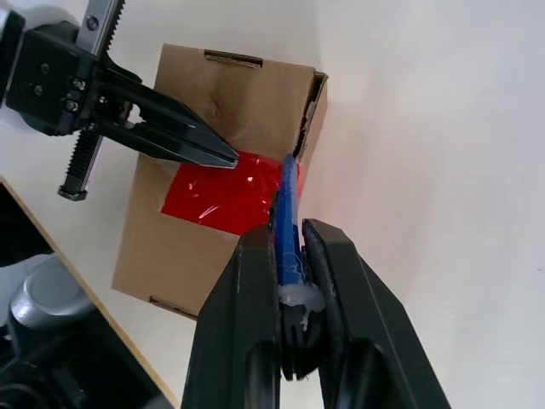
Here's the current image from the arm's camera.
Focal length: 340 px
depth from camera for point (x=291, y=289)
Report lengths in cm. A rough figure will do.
7

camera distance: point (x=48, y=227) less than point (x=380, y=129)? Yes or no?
no

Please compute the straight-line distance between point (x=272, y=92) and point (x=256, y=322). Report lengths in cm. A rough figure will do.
12

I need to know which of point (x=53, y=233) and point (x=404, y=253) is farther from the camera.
point (x=53, y=233)

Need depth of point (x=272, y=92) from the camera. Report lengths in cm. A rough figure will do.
16

